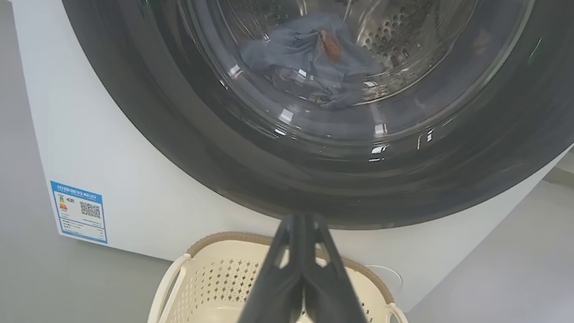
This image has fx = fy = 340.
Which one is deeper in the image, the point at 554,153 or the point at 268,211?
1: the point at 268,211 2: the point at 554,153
1
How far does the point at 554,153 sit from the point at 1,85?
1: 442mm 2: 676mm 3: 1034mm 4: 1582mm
3
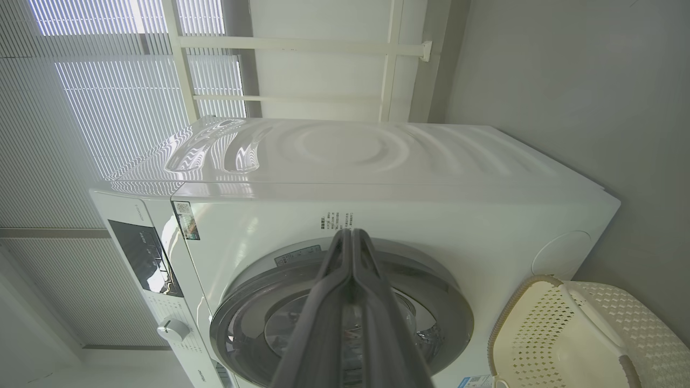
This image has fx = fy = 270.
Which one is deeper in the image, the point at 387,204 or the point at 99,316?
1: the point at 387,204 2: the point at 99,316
2
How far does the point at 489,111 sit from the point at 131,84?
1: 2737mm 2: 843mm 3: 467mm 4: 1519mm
4
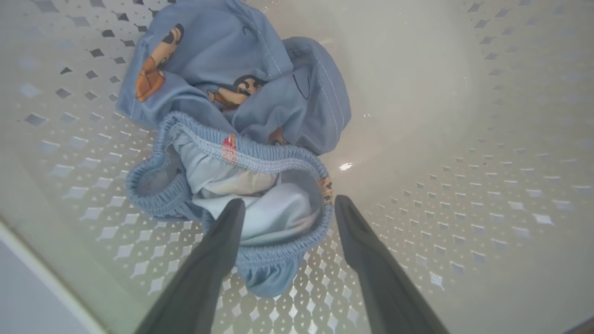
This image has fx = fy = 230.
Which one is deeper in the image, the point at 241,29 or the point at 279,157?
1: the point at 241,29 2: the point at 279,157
1
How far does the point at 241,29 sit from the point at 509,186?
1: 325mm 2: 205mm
2
